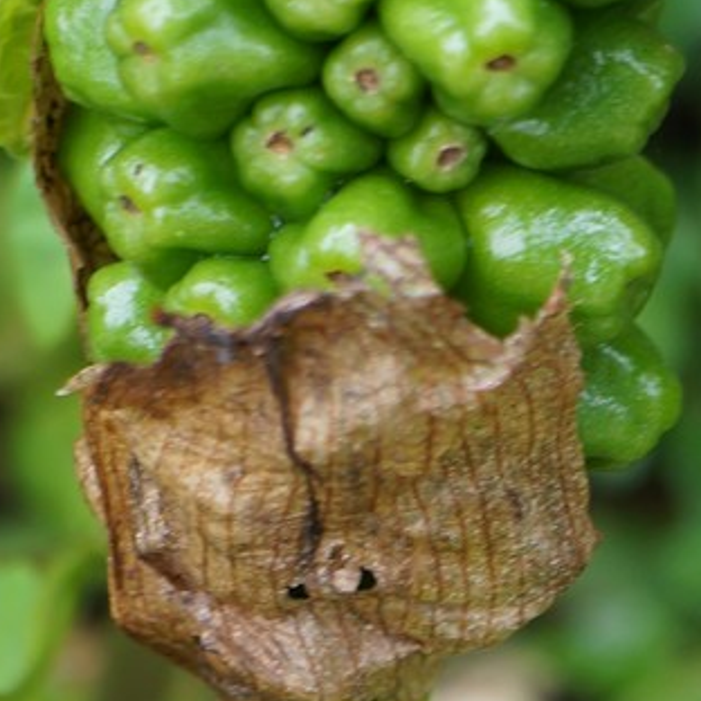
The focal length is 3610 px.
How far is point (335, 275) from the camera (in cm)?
17.1
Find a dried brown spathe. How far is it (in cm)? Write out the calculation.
Location: (326, 481)
Opposite edges: (34, 162), (549, 601)
Apparent size = sqrt((549 - 34)^2 + (601 - 162)^2) = 677 px
Actual size ≈ 3.3 cm
Depth = focal length * actual size / apparent size = 3610 * 3.3 / 677 = 17.6 cm
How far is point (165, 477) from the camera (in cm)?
17.6
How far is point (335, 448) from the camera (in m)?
0.173
